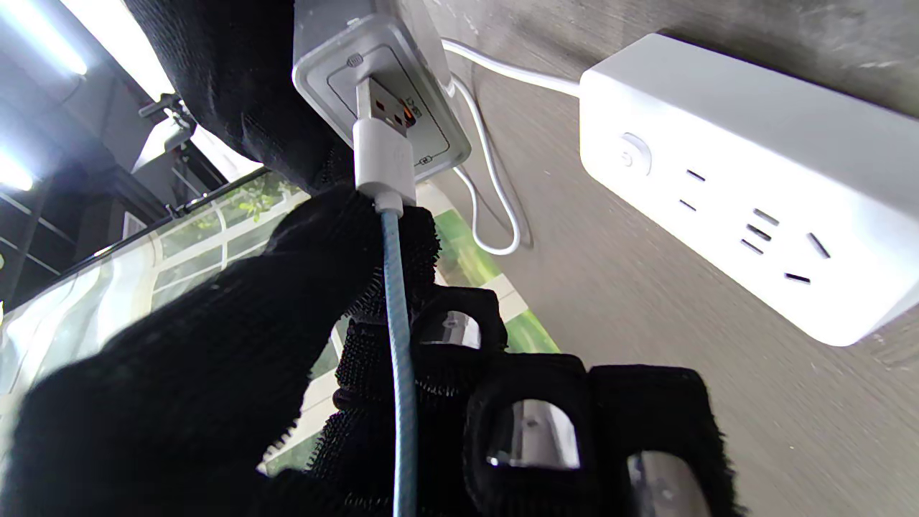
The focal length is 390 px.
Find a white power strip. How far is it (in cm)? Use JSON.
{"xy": [764, 164], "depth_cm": 9.7}
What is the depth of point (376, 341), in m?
0.10
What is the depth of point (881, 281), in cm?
8.6
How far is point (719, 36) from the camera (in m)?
0.12
